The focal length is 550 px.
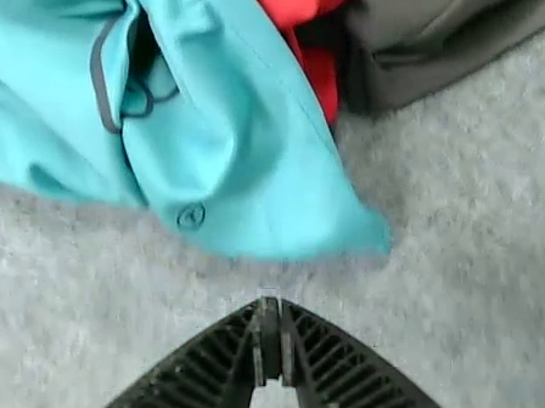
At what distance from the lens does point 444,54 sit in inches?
9.17

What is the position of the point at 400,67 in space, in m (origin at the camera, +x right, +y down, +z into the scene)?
(0.054, -0.057, 0.231)

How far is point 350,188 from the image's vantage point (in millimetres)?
196

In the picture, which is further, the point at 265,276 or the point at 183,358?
the point at 265,276

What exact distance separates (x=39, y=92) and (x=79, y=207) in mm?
62

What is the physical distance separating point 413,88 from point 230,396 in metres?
0.171

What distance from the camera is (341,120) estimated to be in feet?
0.794

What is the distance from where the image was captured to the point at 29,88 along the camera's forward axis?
0.685ft

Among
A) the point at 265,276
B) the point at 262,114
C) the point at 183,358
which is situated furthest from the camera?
the point at 265,276

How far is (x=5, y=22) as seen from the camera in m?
0.206

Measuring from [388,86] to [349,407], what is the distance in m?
0.166

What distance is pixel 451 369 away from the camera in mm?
239

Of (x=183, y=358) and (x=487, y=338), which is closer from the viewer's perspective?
(x=183, y=358)

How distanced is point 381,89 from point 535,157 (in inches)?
2.91

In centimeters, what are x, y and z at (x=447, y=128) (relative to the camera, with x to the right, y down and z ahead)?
(7.6, -3.3, 23.7)

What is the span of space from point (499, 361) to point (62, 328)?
0.197 m

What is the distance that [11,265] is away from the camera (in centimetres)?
25.9

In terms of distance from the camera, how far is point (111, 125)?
20.8 centimetres

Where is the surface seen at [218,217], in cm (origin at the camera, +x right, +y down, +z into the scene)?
(-2.1, 0.5, 21.7)

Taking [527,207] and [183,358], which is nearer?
[183,358]

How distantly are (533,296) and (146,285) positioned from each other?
0.171 meters

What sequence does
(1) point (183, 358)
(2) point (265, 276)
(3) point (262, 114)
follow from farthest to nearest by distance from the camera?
(2) point (265, 276), (3) point (262, 114), (1) point (183, 358)

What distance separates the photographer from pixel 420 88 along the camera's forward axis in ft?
0.764
